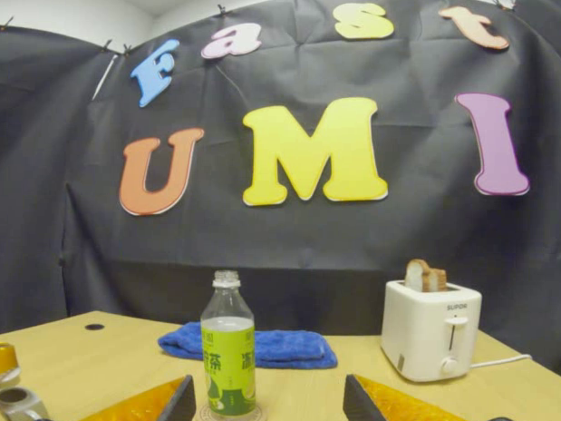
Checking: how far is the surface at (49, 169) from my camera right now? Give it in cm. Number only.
80.4
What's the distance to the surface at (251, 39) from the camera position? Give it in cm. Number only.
81.0
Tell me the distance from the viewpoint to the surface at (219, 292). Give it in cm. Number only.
28.8
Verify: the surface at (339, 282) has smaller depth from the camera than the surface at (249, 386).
No
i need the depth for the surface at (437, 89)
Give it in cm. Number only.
57.5
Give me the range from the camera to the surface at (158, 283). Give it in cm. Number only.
69.2
